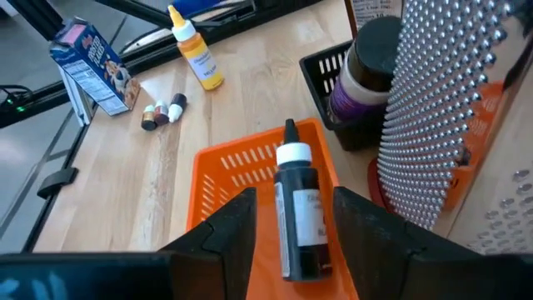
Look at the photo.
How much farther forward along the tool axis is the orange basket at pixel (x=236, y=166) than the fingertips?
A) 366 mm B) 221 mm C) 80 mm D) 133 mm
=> D)
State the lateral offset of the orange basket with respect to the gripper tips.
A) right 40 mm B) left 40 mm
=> B)
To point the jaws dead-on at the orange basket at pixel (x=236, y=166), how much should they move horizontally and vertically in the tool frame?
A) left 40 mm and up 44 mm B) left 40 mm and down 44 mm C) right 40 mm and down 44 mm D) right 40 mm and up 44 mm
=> B)
